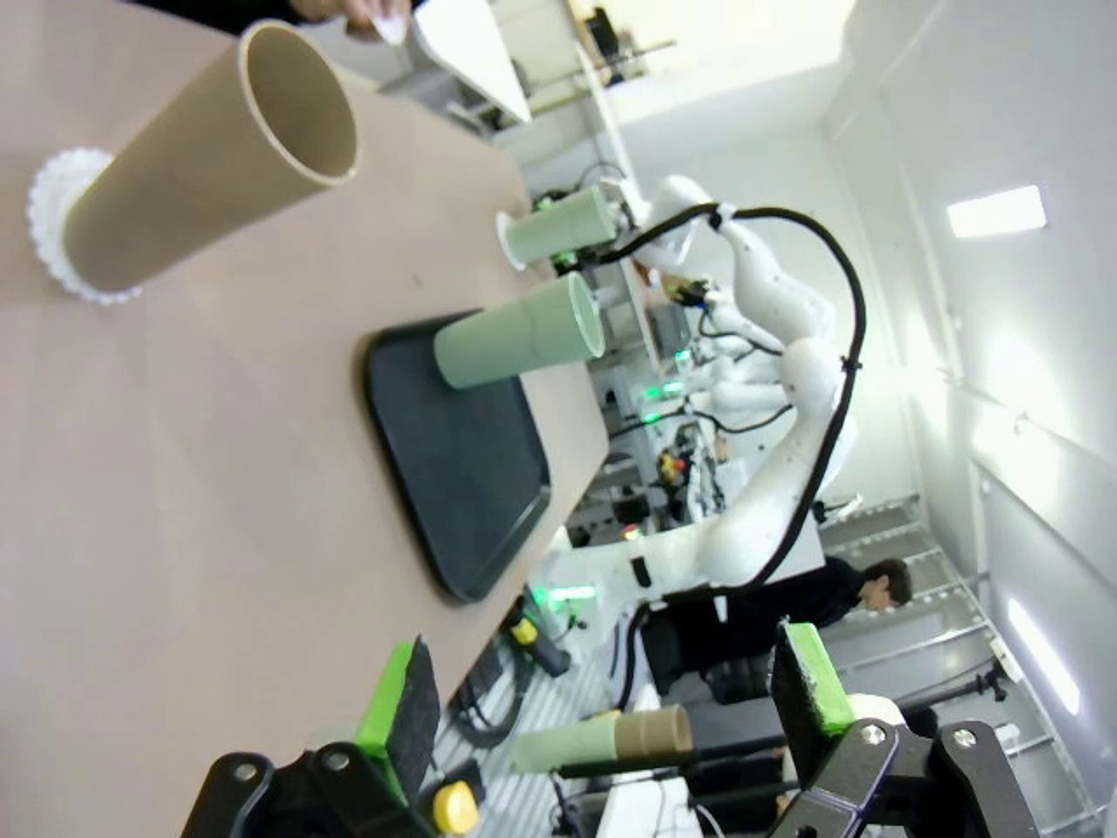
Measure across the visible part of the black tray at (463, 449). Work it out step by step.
Actual size ~ 26.4 cm
Edges: (416, 323), (508, 562)
Size in the image = sqrt((508 - 416)**2 + (562 - 323)**2) = 256 px
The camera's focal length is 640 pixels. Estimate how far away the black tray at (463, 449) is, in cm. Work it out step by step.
Distance from the camera = focal length * actual size / size in the image = 640 * 26.4 / 256 = 66.0 cm
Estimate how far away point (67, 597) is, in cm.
22.4
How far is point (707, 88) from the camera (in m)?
3.578
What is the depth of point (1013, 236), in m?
2.596
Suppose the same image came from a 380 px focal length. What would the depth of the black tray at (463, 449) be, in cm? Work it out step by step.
Distance from the camera = focal length * actual size / size in the image = 380 * 26.4 / 256 = 39.2 cm
